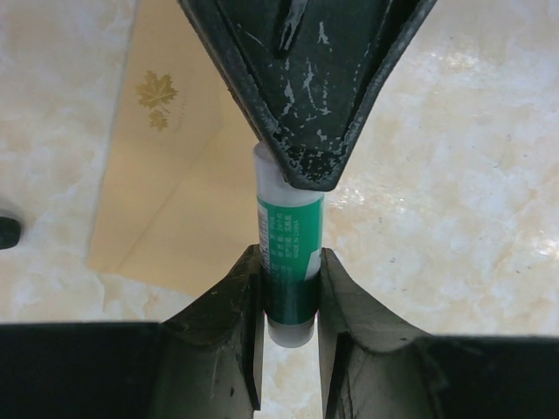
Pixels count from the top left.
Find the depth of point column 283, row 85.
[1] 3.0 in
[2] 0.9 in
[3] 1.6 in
1
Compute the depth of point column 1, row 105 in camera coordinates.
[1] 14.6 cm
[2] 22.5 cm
2
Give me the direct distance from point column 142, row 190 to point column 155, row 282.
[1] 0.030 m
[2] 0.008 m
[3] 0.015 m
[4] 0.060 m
4
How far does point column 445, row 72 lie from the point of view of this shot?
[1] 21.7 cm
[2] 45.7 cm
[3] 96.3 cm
1
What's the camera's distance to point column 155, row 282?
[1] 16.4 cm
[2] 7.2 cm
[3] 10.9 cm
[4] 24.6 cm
4
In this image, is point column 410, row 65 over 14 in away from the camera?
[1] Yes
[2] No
2
